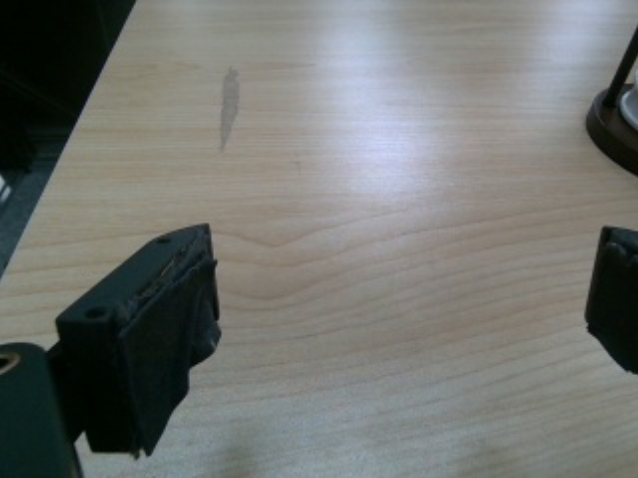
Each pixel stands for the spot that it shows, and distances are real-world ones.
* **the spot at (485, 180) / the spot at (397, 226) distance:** 2.2 in
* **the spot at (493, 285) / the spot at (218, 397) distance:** 4.0 in
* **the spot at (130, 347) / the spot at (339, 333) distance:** 3.3 in
